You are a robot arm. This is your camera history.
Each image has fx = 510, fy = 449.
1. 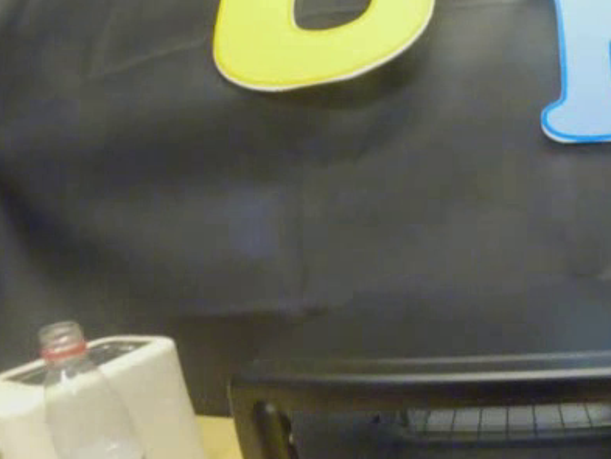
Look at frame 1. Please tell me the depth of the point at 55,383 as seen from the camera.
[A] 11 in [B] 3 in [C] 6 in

A

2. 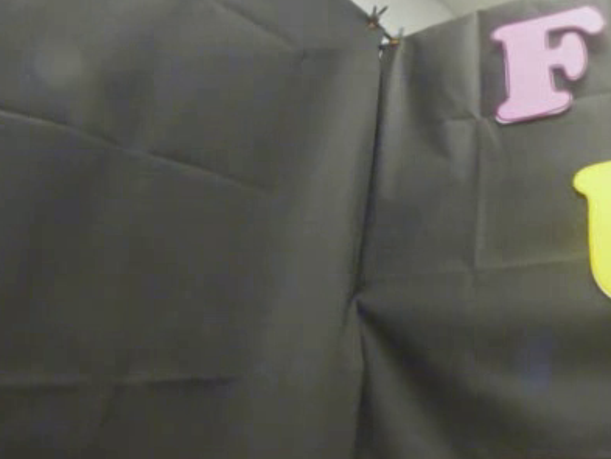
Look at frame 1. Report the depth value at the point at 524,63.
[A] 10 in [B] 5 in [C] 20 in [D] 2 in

C

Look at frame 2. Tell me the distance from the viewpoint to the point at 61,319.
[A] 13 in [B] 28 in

B

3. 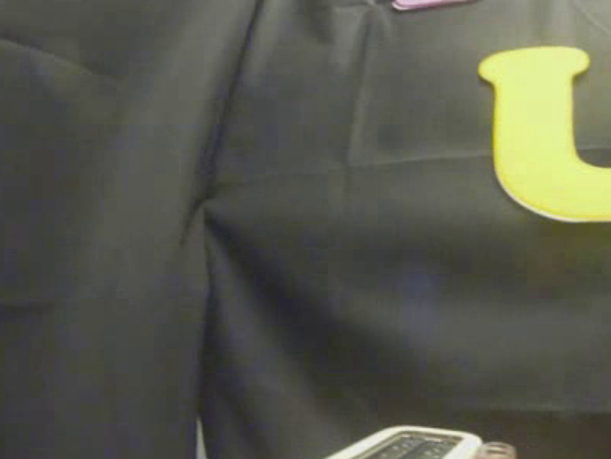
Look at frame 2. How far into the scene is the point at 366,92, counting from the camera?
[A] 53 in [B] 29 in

A

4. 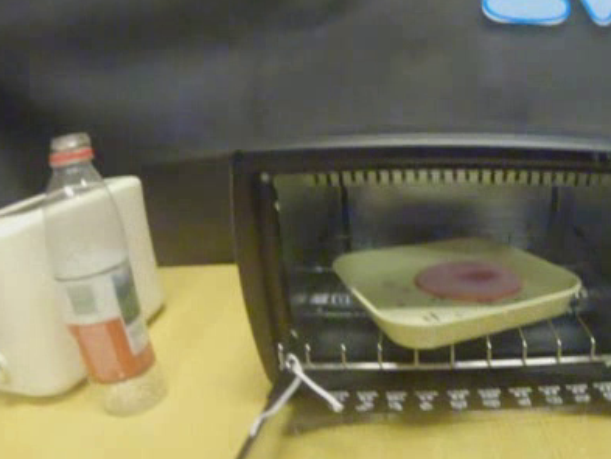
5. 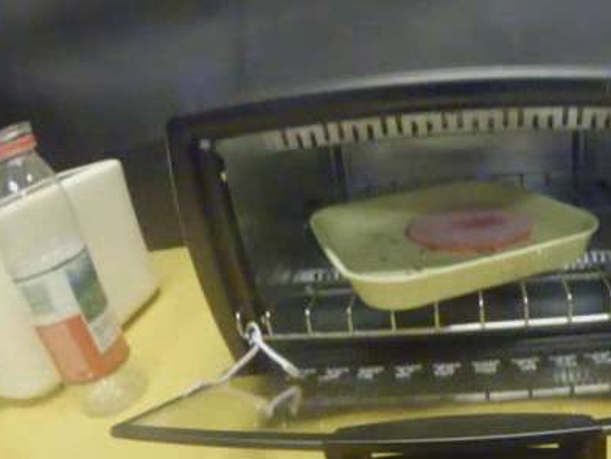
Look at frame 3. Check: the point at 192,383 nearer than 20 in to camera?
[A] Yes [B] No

B

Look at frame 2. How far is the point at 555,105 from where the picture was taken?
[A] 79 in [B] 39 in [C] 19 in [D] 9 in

B

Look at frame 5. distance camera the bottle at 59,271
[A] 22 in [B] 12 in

B

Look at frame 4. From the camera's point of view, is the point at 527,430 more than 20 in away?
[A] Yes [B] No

B

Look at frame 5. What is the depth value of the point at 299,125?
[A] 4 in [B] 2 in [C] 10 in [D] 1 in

C

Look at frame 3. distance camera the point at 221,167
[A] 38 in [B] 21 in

A

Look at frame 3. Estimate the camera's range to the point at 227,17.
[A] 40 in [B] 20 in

A

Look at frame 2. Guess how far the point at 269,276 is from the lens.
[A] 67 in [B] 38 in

B

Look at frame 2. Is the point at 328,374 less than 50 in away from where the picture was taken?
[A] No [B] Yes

B

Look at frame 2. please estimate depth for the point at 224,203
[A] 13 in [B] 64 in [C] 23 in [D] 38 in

D

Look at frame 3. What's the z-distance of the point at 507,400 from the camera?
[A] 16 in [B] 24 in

B

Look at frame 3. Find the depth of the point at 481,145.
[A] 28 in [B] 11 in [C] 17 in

A

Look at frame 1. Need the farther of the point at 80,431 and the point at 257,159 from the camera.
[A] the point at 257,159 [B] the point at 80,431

A

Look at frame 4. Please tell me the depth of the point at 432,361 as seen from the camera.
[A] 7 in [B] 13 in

B

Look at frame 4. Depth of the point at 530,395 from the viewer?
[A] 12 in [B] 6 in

A

